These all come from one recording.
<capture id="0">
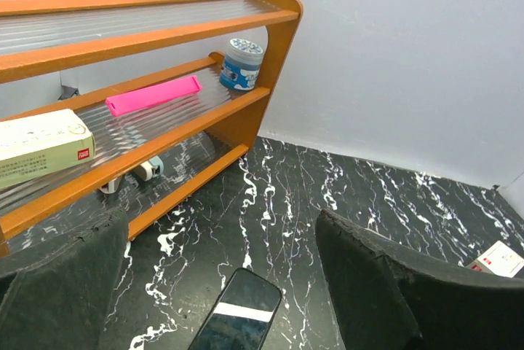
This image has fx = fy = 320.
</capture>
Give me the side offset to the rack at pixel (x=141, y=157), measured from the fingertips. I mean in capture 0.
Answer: 9.2 centimeters left
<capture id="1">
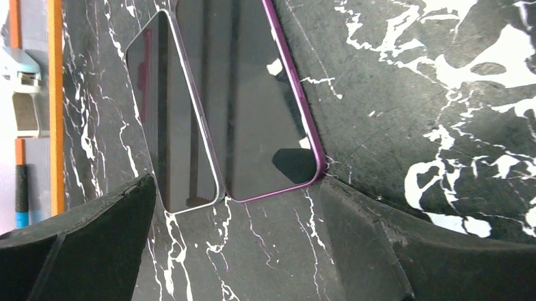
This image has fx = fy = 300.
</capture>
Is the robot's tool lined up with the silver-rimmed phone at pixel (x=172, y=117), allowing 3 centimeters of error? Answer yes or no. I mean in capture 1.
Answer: no
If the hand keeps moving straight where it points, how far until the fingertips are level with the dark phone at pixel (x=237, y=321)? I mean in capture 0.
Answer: 3.5 centimeters
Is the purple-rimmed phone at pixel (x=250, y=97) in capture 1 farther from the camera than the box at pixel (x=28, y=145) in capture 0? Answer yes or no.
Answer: no
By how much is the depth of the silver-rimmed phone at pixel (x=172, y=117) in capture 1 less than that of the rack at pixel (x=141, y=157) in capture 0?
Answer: 12.2 centimeters
